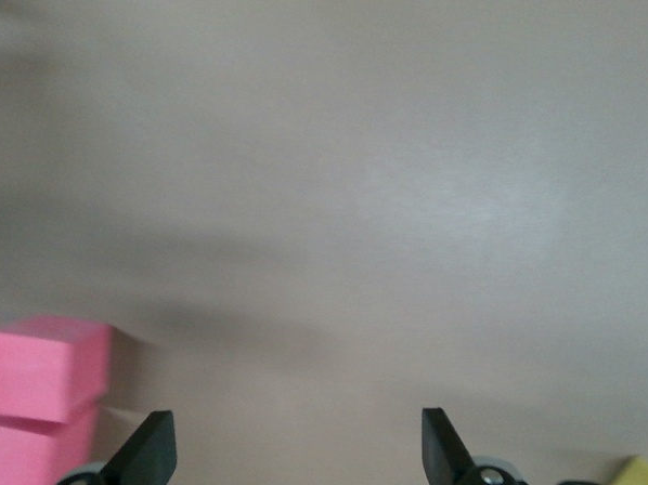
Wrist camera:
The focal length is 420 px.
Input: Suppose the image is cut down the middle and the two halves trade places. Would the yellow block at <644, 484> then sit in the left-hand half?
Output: yes
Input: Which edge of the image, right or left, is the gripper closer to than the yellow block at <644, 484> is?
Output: left
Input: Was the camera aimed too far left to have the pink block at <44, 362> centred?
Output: no
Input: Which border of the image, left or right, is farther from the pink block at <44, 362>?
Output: right
